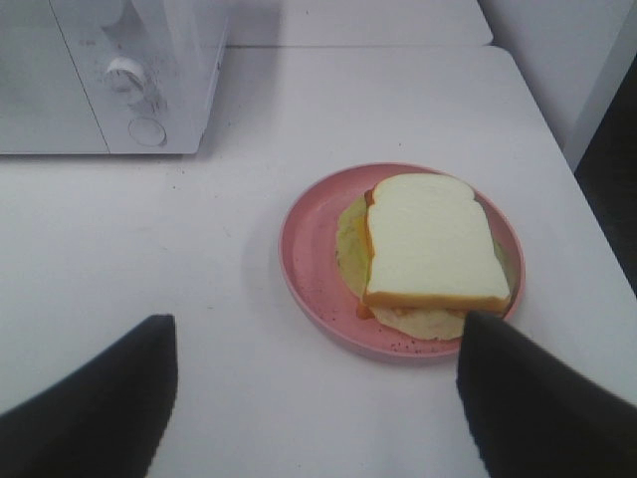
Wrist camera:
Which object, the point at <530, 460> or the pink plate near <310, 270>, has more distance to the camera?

The pink plate near <310, 270>.

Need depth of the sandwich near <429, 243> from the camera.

0.400 m.

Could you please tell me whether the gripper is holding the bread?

No, the gripper is not holding the bread.

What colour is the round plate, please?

Pink

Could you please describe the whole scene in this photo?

A round plate holding food topped with a slice of white bread sits on a pale, smooth surface. A grey object with a round knob-like part stands at the upper left. Two dark, blurry gripper fingers reach in from the bottom corners.

